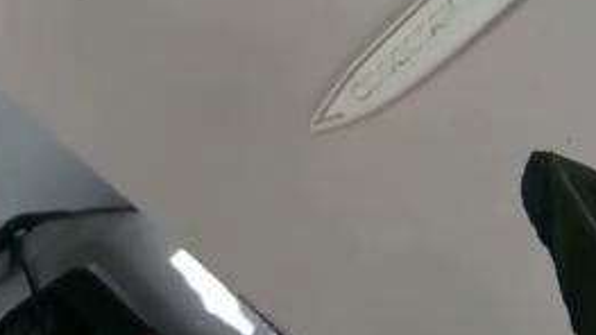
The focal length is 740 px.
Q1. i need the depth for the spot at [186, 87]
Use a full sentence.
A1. In this image, the depth of the spot at [186, 87] is roughly 340 mm.

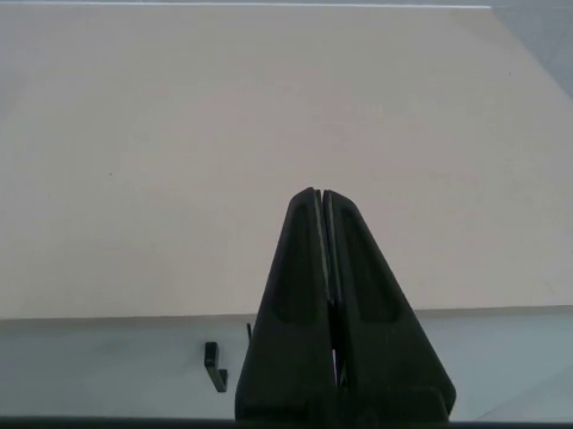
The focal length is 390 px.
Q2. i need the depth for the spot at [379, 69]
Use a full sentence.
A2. In this image, the depth of the spot at [379, 69] is roughly 530 mm.

